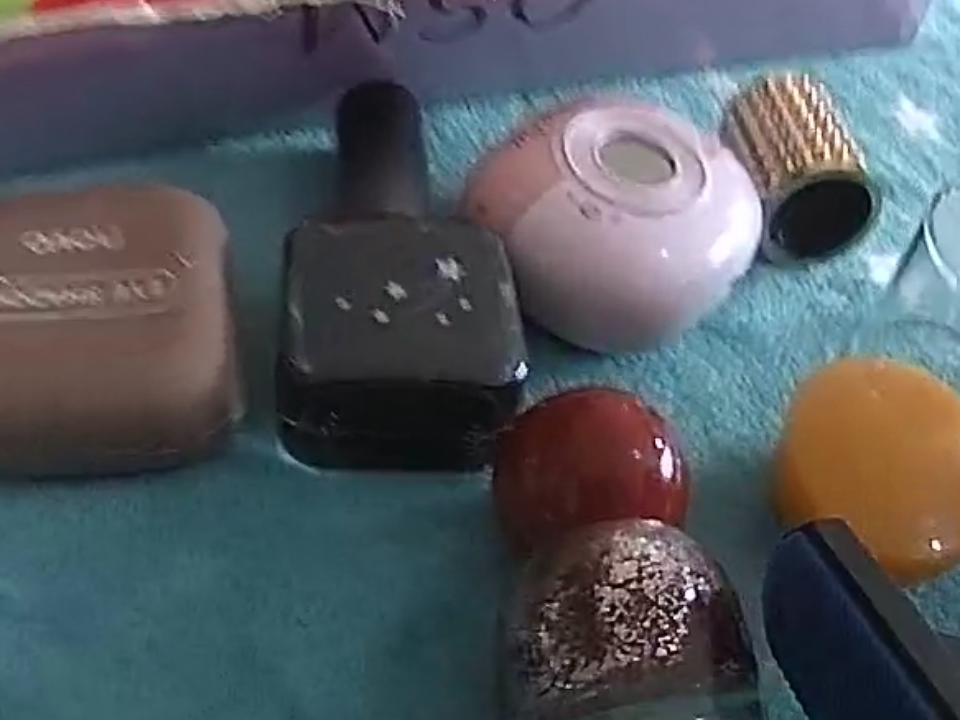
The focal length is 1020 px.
Reading this image like a line of English text, which would you reach first, the gold studded cylinder at (784,126) or the black bottle at (400,333)?
=> the black bottle
If the centre marker had to be moved to sit on the glitter nail polish bottle at (629,653), should the marker go right or left?
=> right
If this picture were rotated 180 degrees, would the brown compact end up to the left or right of the glitter nail polish bottle at (629,653)?
=> right
If a visual-servo error is the brown compact's pixel position minus the black bottle at (400,333)'s, does the x part of that error point right or left?
=> left
If a depth image from this camera shows near things brighter, would the gold studded cylinder at (784,126) appear darker than the glitter nail polish bottle at (629,653)?
=> yes
